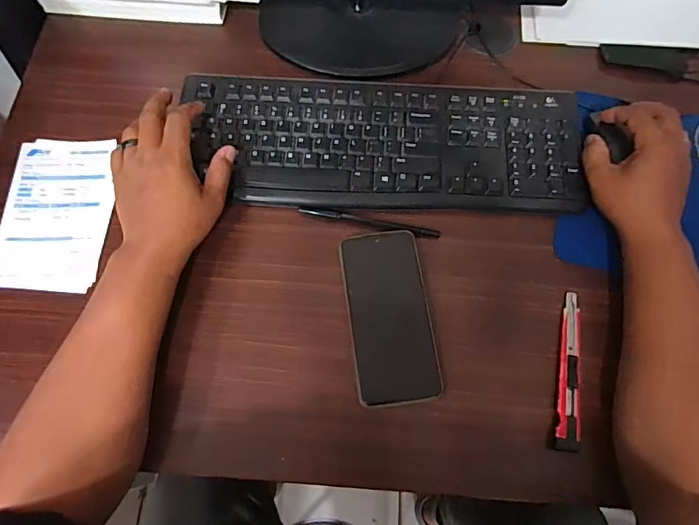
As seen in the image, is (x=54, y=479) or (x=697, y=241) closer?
(x=54, y=479)

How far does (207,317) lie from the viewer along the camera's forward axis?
1.422ft

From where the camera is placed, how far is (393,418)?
0.400 m

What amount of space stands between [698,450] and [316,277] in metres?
0.339

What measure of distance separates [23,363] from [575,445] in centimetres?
52.4

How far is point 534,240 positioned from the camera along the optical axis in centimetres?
46.3

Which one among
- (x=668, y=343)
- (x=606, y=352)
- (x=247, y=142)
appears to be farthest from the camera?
(x=247, y=142)

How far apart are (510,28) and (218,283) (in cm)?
47.0

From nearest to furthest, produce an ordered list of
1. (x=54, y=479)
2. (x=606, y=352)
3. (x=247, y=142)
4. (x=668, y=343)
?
1. (x=54, y=479)
2. (x=668, y=343)
3. (x=606, y=352)
4. (x=247, y=142)

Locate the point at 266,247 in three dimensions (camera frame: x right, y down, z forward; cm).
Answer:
(-8.5, -1.5, 45.7)

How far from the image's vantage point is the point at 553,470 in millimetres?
382

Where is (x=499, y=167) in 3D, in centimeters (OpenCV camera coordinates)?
(15.9, -10.0, 47.2)

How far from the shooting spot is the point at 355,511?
3.466 feet

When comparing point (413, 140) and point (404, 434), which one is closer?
point (404, 434)

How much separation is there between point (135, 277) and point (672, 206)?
18.75 inches

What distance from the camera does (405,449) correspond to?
0.391 m

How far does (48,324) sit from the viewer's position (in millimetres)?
459

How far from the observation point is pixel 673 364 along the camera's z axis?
366 mm

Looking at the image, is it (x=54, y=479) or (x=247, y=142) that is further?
(x=247, y=142)

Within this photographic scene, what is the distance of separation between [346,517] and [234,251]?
0.860m

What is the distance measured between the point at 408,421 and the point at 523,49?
0.462m

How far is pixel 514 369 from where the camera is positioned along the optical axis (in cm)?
41.8

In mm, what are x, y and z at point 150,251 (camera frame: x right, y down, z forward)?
(-173, -9, 388)
